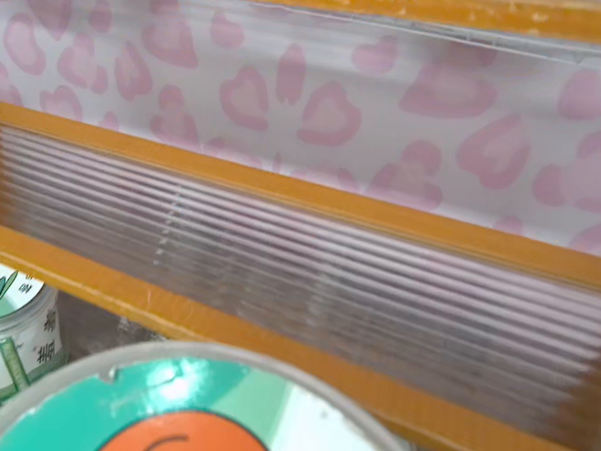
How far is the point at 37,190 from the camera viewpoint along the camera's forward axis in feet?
0.94

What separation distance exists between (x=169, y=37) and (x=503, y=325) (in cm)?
40.8

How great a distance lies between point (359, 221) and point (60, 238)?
18.1 centimetres

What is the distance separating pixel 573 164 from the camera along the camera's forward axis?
470 millimetres

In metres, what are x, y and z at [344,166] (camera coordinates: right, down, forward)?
(0.038, -0.056, 0.524)

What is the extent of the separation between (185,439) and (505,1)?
5.76 inches

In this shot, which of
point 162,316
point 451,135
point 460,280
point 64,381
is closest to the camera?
point 64,381

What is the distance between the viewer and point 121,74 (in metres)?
0.54

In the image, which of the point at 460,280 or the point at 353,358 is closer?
the point at 353,358

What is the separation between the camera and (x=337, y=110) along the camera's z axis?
19.56 inches

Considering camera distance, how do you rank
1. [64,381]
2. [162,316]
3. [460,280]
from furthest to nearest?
[460,280]
[162,316]
[64,381]

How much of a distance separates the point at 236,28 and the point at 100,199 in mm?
260

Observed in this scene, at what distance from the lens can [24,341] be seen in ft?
0.94

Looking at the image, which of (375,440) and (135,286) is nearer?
(375,440)

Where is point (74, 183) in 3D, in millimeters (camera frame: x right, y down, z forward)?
(-155, -28, 298)

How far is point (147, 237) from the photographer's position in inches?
10.62

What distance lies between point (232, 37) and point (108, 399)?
45.8 cm

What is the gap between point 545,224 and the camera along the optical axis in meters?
0.50

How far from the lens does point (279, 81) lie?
0.50 meters

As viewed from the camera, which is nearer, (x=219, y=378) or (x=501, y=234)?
(x=219, y=378)

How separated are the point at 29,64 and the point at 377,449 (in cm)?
65.2

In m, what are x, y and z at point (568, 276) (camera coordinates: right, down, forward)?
(0.133, 0.026, 0.298)

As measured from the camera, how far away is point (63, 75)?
55.9cm
